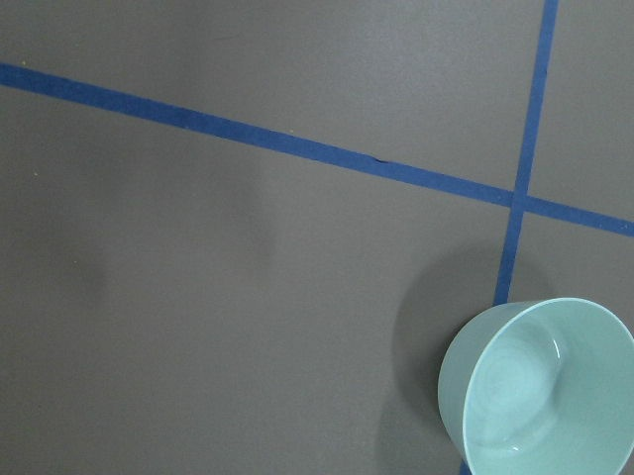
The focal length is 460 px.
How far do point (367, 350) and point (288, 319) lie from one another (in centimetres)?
5.0

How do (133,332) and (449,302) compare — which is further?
(449,302)

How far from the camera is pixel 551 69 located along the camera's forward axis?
285 millimetres

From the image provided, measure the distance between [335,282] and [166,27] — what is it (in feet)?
0.514

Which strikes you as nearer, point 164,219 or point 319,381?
point 164,219

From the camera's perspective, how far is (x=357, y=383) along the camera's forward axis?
0.860ft

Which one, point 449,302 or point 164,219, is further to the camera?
point 449,302

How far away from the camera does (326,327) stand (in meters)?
0.256

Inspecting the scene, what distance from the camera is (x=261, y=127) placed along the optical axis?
0.241 m

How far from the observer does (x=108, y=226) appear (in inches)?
8.83

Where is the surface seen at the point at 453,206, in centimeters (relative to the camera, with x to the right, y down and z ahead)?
(8.1, -2.0, 27.2)

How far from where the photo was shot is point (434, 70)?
264mm

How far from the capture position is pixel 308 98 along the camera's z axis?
246 millimetres

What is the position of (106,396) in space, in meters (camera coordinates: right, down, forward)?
(-0.104, 0.078, 0.228)

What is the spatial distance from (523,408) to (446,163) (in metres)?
0.160

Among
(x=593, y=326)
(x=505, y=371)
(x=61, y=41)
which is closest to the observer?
(x=61, y=41)

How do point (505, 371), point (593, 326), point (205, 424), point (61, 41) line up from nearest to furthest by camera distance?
point (61, 41) < point (205, 424) < point (593, 326) < point (505, 371)

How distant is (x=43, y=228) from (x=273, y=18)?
155 mm

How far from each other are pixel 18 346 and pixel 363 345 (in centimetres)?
17.4

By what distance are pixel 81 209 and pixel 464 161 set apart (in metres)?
0.209

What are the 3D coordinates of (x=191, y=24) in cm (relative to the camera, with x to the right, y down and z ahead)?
(-6.2, -10.8, 22.9)

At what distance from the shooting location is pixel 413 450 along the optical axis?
273 millimetres

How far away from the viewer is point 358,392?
26.2cm
